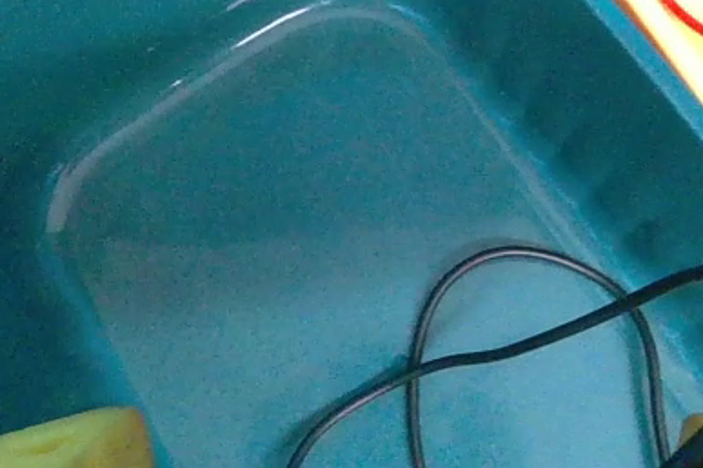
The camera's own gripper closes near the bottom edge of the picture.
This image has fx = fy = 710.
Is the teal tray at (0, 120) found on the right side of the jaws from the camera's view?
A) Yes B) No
B
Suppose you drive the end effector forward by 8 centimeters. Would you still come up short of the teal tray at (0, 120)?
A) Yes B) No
A
